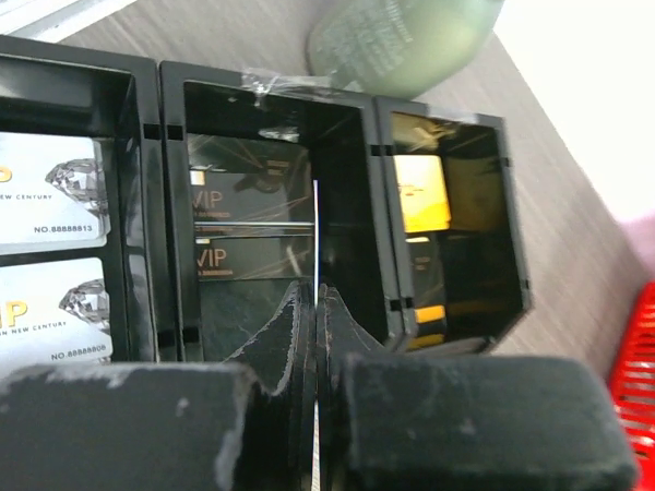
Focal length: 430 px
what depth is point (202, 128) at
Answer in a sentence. The estimated depth of point (202, 128) from the camera is 24.3 centimeters.
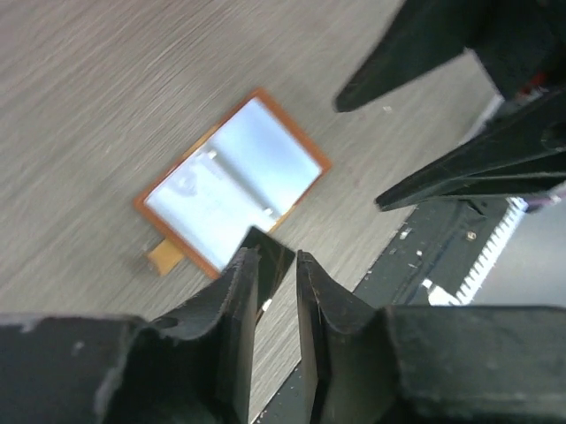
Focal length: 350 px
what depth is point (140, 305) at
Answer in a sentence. The estimated depth of point (140, 305) from the camera is 27.9 centimeters.
